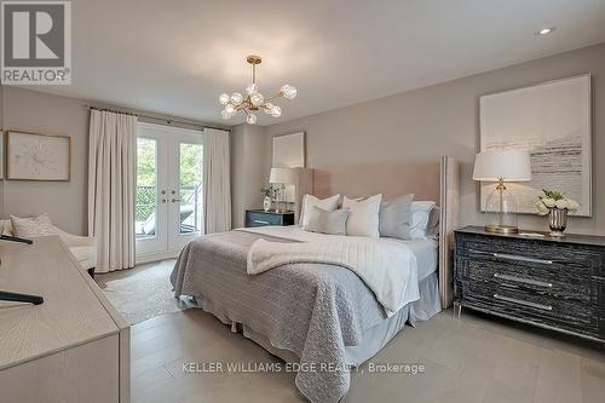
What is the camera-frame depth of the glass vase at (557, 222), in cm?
246.7
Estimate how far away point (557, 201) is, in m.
2.477
